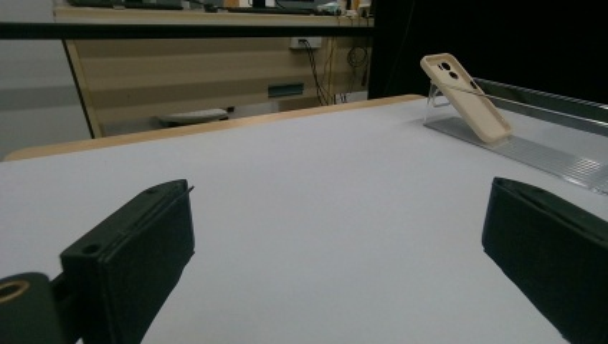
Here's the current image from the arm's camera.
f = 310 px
(1) Tell me how far into the scene the spot at 395,215 sits, measured from the camera.
Solution: 0.287 m
(2) hey which is further back, the spot at 233,301 or the spot at 207,96
Solution: the spot at 207,96
(3) How far is the spot at 126,19 from where the picture was taken?
Solution: 1.135 m
(4) Ranking the spot at 532,134 and the spot at 112,182 by distance from the camera, which comes out farther?
Solution: the spot at 532,134
(5) So how far away from us is the spot at 362,146 in this picture?
Solution: 0.429 m
